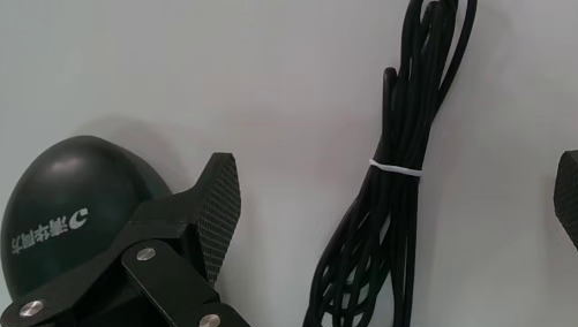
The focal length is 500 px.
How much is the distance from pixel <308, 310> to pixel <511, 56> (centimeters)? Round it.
roughly 12cm

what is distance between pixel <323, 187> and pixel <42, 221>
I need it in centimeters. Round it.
roughly 12cm

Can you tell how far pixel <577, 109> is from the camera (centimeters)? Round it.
roughly 16cm

